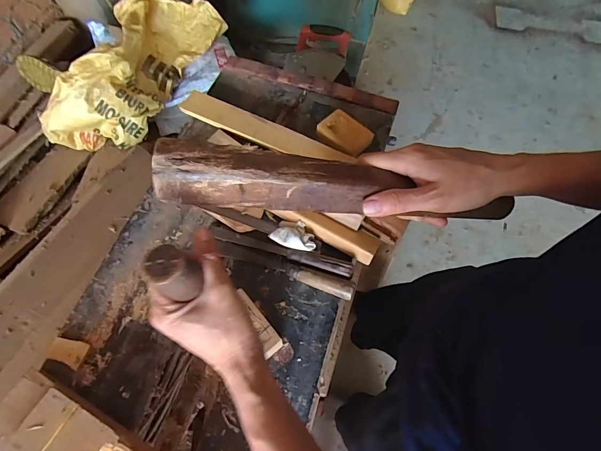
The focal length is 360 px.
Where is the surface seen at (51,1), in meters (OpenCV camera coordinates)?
(-0.924, -0.829, 1.327)

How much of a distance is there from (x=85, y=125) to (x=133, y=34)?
321mm

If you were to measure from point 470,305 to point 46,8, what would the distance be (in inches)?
67.43

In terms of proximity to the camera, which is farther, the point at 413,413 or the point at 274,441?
the point at 413,413

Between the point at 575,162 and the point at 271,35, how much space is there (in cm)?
162.3

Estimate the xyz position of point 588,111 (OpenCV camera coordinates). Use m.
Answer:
(1.338, -0.527, 1.663)

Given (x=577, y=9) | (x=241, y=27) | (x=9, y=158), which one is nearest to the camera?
(x=9, y=158)

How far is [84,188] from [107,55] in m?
0.403

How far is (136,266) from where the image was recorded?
0.591 m

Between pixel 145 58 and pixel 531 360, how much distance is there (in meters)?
1.352

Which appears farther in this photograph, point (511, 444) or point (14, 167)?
point (14, 167)

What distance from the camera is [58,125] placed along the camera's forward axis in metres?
1.067

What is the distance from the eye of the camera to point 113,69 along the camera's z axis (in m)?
1.049

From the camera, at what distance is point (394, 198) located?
0.310m

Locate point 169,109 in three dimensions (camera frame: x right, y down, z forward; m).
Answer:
(-0.464, -0.411, 1.266)

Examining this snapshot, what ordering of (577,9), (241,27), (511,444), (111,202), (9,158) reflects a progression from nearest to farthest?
1. (511,444)
2. (111,202)
3. (9,158)
4. (241,27)
5. (577,9)

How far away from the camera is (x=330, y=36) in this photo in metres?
1.196

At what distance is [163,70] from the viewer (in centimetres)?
124.2

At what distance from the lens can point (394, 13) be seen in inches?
74.03

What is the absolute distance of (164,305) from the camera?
29.1cm

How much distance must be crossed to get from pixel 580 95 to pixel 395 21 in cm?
95.9

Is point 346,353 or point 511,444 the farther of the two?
point 346,353

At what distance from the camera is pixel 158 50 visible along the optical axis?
4.094 feet
